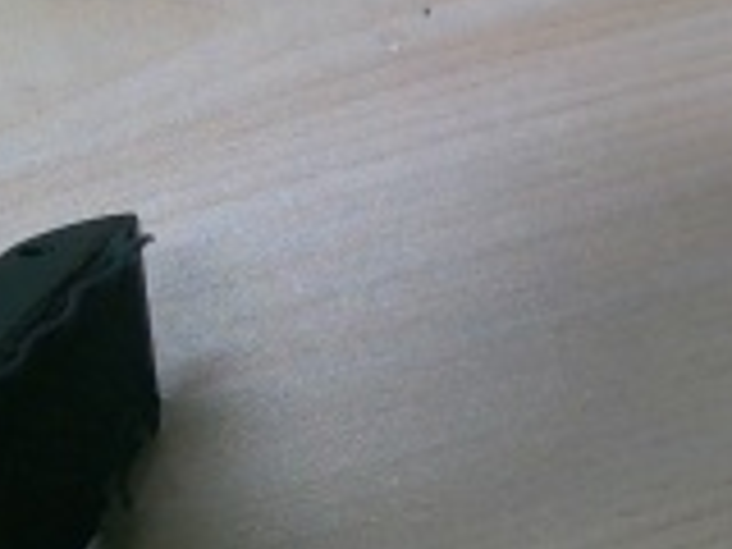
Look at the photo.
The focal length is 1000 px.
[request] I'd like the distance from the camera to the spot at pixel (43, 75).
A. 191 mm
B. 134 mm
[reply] B
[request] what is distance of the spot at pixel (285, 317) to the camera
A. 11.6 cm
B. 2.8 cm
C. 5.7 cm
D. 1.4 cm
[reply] A
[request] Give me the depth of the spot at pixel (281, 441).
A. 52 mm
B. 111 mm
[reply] B
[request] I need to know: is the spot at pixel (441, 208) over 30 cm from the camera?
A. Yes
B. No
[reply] B
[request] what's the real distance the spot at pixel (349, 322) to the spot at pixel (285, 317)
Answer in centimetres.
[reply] 0.7 cm
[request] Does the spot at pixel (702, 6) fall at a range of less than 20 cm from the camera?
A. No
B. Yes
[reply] B
